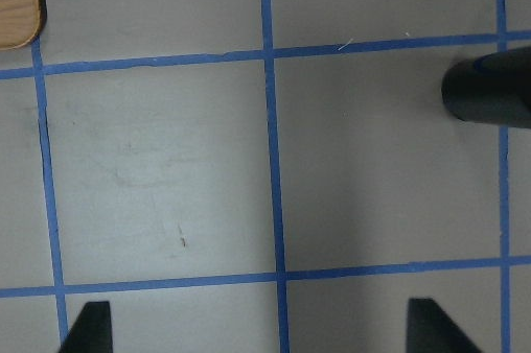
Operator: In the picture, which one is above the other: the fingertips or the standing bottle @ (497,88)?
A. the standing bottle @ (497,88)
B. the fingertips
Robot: A. the standing bottle @ (497,88)
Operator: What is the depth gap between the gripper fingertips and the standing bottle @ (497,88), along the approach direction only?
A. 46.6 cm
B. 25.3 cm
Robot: B. 25.3 cm
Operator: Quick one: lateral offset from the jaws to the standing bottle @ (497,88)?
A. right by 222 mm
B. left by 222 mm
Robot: A. right by 222 mm
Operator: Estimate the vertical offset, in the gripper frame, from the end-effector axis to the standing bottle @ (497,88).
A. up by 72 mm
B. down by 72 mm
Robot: A. up by 72 mm
